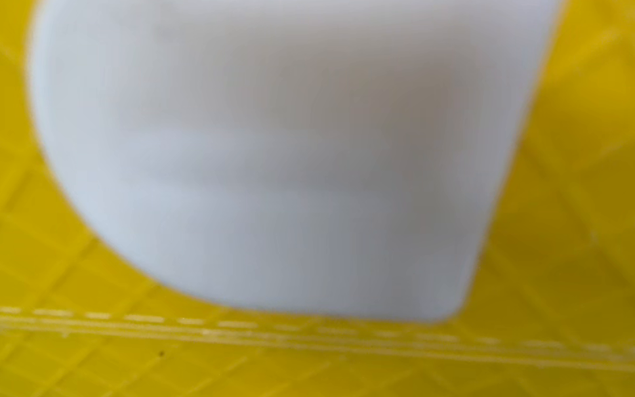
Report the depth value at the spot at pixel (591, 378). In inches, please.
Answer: 2.7 inches.
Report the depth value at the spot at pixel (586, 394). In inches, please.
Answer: 2.8 inches.
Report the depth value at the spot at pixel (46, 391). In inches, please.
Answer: 3.2 inches.
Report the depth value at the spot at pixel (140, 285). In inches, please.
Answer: 2.4 inches.
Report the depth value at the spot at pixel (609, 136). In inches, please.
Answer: 1.9 inches.
